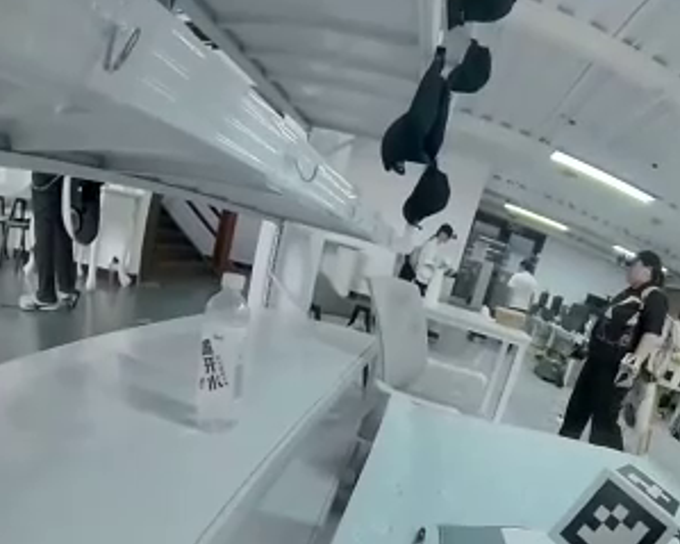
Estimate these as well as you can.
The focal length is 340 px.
The z-distance from the camera to the spot at (649, 80) is 1.68 m.
Seen from the camera, the spot at (601, 99) lies at a depth of 2.41 m.
The spot at (574, 99) lies at roughly 2.64 m from the camera.
By my estimate, the spot at (342, 272) is 5.23 m from the camera.
From the camera's viewpoint, the farther of the spot at (390, 347) and the spot at (230, 319) is the spot at (390, 347).
Seen from the camera, the spot at (606, 151) lies at a depth of 3.06 m.
